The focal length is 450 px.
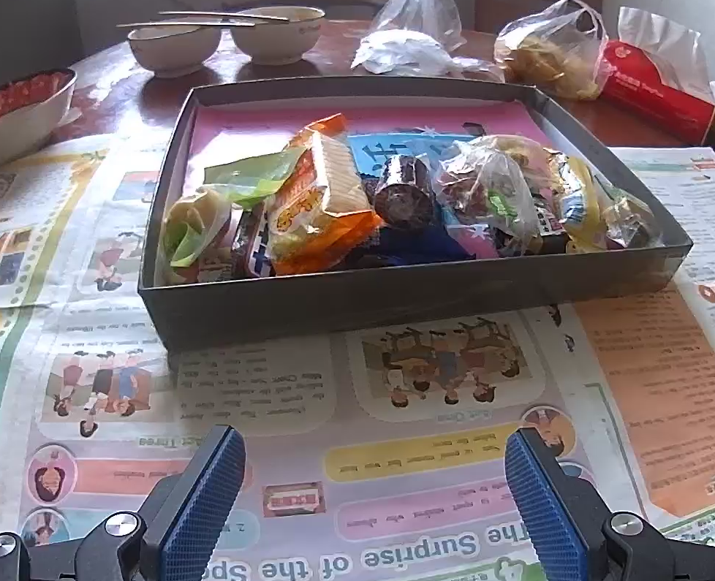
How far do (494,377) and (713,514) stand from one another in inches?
5.23

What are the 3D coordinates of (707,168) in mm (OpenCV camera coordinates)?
(387, -144, 379)

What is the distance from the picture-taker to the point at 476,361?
7.94 inches

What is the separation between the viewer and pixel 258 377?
0.189 metres

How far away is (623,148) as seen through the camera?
39.3 centimetres

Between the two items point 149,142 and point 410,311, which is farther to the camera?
point 149,142

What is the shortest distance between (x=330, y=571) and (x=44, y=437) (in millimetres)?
134

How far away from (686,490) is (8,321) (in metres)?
0.359

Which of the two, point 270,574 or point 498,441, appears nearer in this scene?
point 270,574

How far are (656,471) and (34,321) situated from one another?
0.321 metres

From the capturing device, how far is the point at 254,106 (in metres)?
0.337

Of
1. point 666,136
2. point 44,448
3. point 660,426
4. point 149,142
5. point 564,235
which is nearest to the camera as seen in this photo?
point 44,448

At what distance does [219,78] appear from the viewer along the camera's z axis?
0.444m

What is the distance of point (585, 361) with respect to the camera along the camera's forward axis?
20.5cm

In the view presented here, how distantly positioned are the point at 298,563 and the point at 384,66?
0.440m

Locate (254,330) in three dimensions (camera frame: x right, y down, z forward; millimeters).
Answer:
(-45, 17, 196)

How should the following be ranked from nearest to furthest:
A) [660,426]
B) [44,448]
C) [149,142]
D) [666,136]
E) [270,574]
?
[270,574], [44,448], [660,426], [149,142], [666,136]

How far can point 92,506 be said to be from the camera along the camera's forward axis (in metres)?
0.140

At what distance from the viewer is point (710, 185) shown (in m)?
0.358

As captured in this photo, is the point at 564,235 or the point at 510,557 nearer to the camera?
the point at 510,557

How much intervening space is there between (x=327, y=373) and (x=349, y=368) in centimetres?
1.0

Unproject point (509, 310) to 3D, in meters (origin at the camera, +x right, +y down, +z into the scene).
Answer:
(0.079, 0.010, 0.225)

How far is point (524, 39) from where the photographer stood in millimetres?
459
